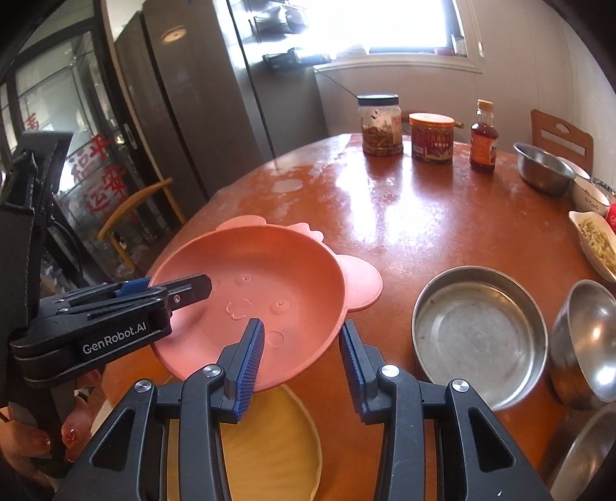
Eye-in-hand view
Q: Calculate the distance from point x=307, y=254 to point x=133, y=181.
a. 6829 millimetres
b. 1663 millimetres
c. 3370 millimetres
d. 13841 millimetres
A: b
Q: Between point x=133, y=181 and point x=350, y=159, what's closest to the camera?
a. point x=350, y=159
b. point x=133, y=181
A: a
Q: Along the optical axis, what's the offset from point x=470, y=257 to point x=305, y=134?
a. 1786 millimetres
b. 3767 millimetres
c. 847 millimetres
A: c
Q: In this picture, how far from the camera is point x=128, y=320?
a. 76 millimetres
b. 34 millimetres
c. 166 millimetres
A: a
